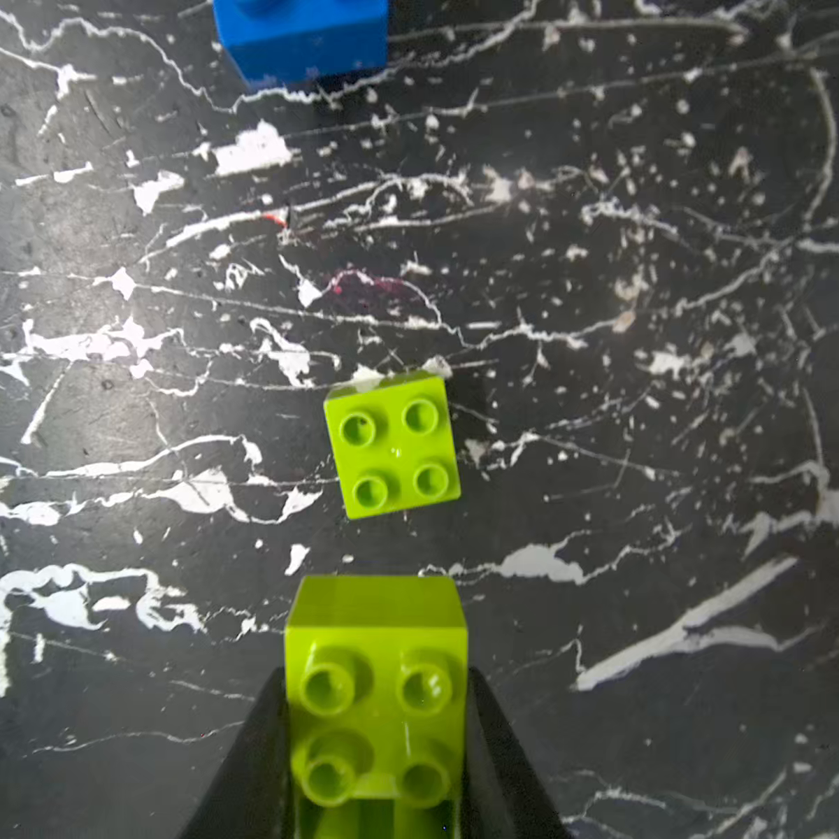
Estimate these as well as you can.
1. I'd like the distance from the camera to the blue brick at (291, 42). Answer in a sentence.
Measured from the camera, the blue brick at (291, 42) is 91 mm away.
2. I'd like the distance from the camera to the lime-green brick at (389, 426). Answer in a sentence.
Measured from the camera, the lime-green brick at (389, 426) is 118 mm away.
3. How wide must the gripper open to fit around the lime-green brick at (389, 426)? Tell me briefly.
For the lime-green brick at (389, 426), the width is 30 mm.
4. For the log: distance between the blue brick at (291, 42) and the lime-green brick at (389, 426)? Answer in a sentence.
A straight line from the blue brick at (291, 42) to the lime-green brick at (389, 426) would be 77 mm long.
